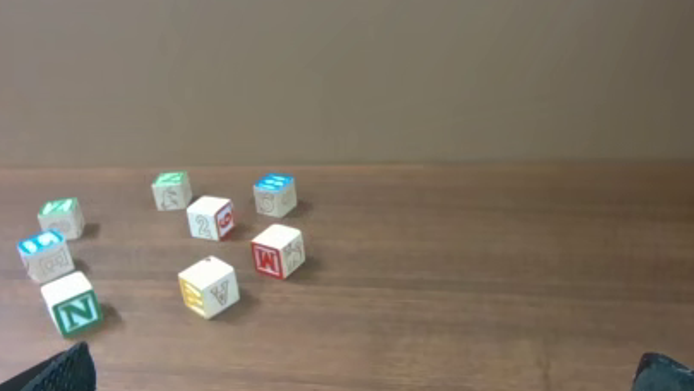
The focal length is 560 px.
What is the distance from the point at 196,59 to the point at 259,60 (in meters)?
0.073

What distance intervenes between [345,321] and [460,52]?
0.320 meters

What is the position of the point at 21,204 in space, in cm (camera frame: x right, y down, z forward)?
(-35.6, 1.0, 61.7)

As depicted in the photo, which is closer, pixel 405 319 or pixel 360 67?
pixel 405 319

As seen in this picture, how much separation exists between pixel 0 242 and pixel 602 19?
62.8 cm

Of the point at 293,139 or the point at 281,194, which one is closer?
the point at 281,194

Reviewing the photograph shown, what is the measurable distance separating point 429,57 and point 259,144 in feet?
0.728

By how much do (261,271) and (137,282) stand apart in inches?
4.02

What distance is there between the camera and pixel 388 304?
41.0 centimetres

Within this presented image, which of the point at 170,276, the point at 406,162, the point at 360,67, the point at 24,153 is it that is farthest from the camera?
the point at 24,153

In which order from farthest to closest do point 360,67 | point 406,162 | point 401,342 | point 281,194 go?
point 406,162 > point 360,67 > point 281,194 > point 401,342

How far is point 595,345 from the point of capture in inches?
13.97

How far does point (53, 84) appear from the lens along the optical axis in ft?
2.165

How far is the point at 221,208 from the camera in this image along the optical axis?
50.8 cm

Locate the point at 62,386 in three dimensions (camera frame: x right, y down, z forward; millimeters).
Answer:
(-43, 29, 87)

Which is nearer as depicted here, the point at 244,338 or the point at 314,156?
the point at 244,338

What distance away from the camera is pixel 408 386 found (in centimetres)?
34.0

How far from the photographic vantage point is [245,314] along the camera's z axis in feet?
1.359

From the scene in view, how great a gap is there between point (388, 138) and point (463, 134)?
85 mm

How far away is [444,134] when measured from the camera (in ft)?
2.029

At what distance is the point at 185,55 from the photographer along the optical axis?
0.621 metres

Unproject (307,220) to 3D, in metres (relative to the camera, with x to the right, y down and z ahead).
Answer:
(-0.037, 0.023, 0.536)

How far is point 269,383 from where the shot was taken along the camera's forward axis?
1.152ft
